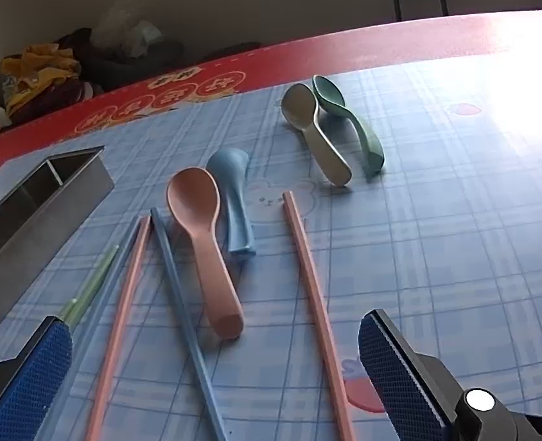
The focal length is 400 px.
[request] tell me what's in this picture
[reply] several colored spoons and thin sticks are laid out on a light blue checked surface with a red border, with a grey tray on the left and gripper fingers at the bottom.
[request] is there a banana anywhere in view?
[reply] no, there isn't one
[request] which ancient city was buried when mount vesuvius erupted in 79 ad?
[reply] pompeii
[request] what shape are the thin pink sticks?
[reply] they're long, straight and narrow, like rods.
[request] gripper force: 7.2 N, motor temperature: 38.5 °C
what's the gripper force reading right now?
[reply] the gripper force is 7.2 N.
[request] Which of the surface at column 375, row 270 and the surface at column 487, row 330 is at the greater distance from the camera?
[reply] surface at column 375, row 270
